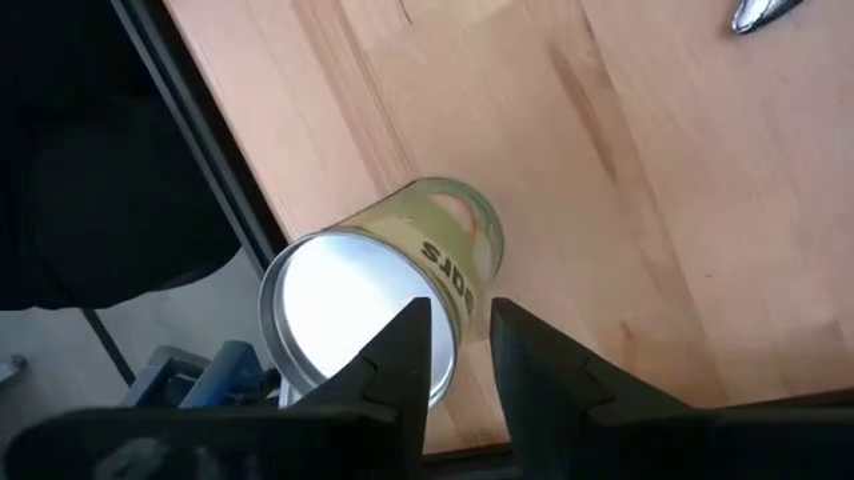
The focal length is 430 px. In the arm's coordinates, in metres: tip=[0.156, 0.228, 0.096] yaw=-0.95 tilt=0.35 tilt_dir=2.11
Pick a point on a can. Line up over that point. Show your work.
Can: at (424, 226)
Going straight down, the gripper lands at: (527, 208)
Gap right in the picture ~ -0.025 m
Gap up in the picture ~ 0.010 m, after correcting for the viewing angle (in raw pixels, the point is below the landing spot)
Picture right, in the arm's axes = (cos(yaw), sin(yaw)) = (cos(-0.95), sin(-0.95)) = (0.582, -0.813)
Picture up, in the arm's axes = (-sin(yaw), cos(yaw)) = (0.813, 0.582)
Move = gap right * picture right + gap up * picture up = -0.025 * (0.582, -0.813) + 0.010 * (0.813, 0.582) = (-0.006, 0.026) m
Goal = tip + move = (0.156, 0.228) + (-0.006, 0.026) = (0.150, 0.254) m
Length of the move = sqrt((-0.006)**2 + 0.026**2) = 0.027 m
Already lined up (within 0.02 m)? 0.027 >= 0.02, so no
